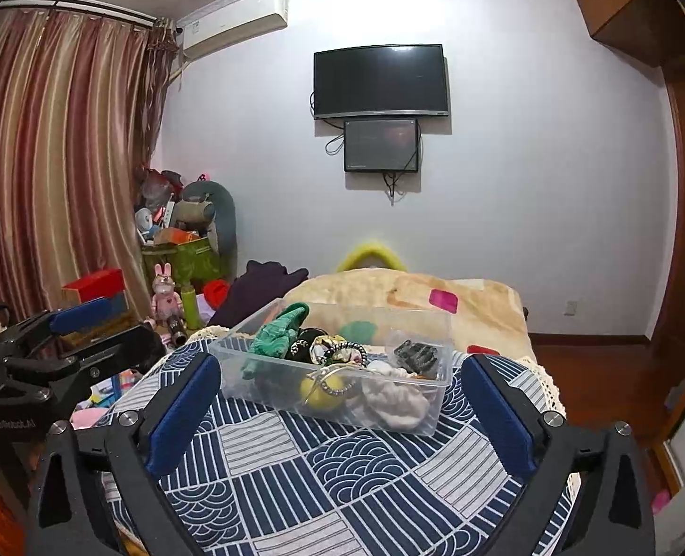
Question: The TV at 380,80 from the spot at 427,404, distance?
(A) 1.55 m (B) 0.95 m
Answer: A

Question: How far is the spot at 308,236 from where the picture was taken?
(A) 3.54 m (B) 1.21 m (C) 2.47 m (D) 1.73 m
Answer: D

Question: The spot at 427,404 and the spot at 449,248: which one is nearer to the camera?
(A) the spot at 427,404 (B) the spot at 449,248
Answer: A

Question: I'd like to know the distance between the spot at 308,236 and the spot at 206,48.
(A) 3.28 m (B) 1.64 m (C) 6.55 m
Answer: B

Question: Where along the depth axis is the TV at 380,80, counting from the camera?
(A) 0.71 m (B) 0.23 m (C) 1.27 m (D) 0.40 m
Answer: C

